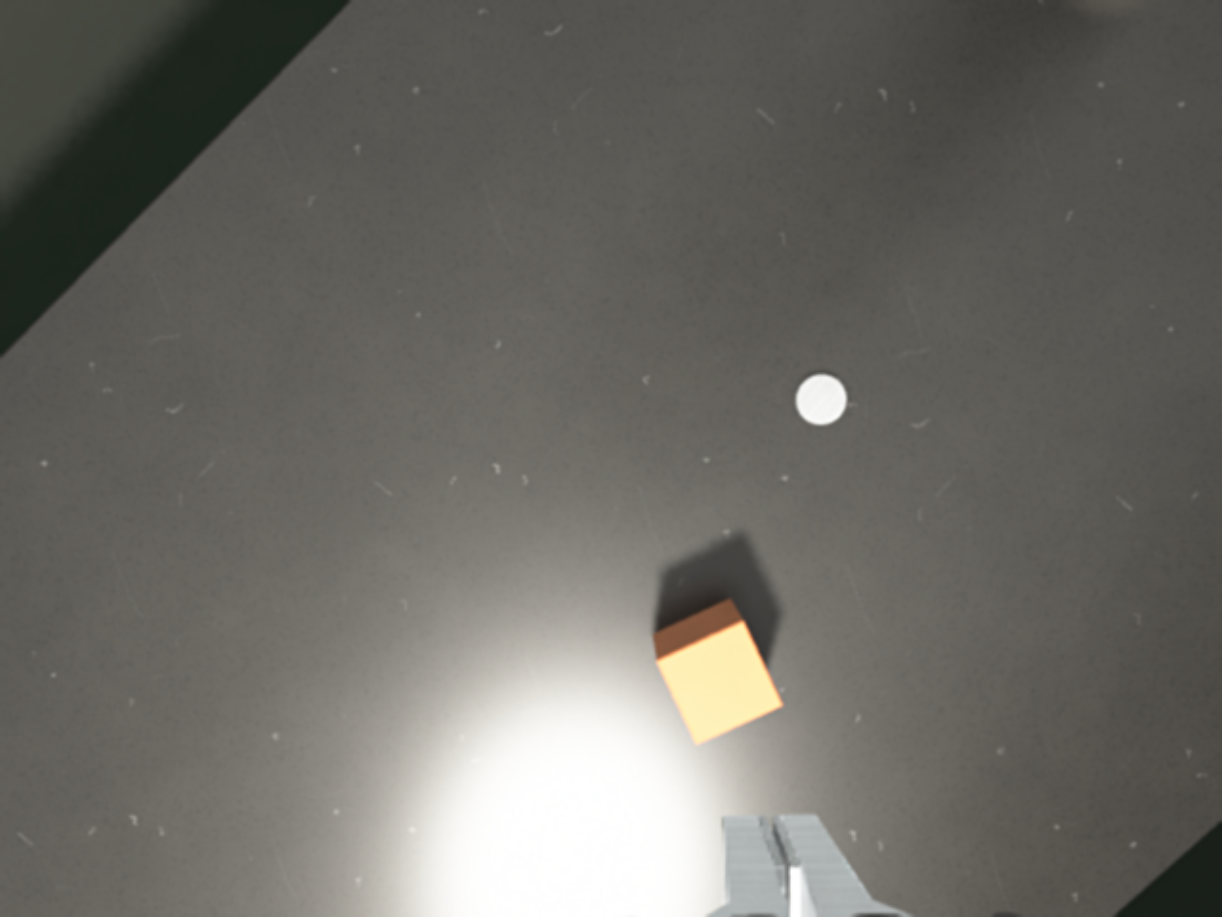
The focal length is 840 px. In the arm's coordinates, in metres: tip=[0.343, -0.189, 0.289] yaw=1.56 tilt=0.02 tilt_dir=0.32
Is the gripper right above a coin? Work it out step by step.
Coin: pixel (821, 400)
Going straight down, the gripper lands at: (660, 541)
Offset right in the picture: about 0.082 m
Offset up in the picture: about 0.071 m
Picture right, in the arm's axes = (cos(yaw), sin(yaw)) = (cos(1.56), sin(1.56)) = (0.011, 1.000)
Picture up, in the arm's axes = (-sin(yaw), cos(yaw)) = (-1.000, 0.011)
Move = offset right * picture right + offset up * picture up = 0.082 * (0.011, 1.000) + 0.071 * (-1.000, 0.011) = (-0.070, 0.083) m
New position = tip + move = (0.343, -0.189) + (-0.070, 0.083) = (0.273, -0.106) m
Distance to move = sqrt((-0.070)^2 + 0.083^2) = 0.109 m
Lined up (within 0.02 m)? 0.109 >= 0.02, so no
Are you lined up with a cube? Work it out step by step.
Cube: pixel (715, 671)
Going straight down, the gripper lands at: (660, 541)
Offset right in the picture: about 0.023 m
Offset up in the picture: about -0.054 m
Picture right, in the arm's axes = (cos(yaw), sin(yaw)) = (cos(1.56), sin(1.56)) = (0.011, 1.000)
Picture up, in the arm's axes = (-sin(yaw), cos(yaw)) = (-1.000, 0.011)
Move = offset right * picture right + offset up * picture up = 0.023 * (0.011, 1.000) + (-0.054) * (-1.000, 0.011) = (0.054, 0.022) m
New position = tip + move = (0.343, -0.189) + (0.054, 0.022) = (0.397, -0.167) m
Distance to move = sqrt(0.054^2 + 0.022^2) = 0.058 m
Lined up (within 0.02 m)? 0.058 >= 0.02, so no
